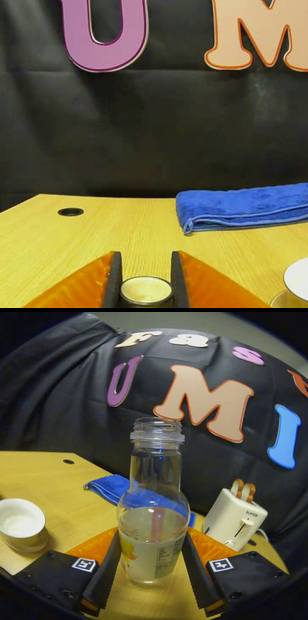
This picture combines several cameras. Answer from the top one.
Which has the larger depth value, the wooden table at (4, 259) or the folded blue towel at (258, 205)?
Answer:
The folded blue towel
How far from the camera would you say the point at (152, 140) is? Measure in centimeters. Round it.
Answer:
64 cm
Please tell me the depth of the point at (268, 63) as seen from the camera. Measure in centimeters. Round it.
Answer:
58 cm
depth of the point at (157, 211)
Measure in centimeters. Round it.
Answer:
57 cm
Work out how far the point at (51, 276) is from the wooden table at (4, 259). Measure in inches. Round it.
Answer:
3 in
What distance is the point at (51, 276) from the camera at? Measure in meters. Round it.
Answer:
0.28 m
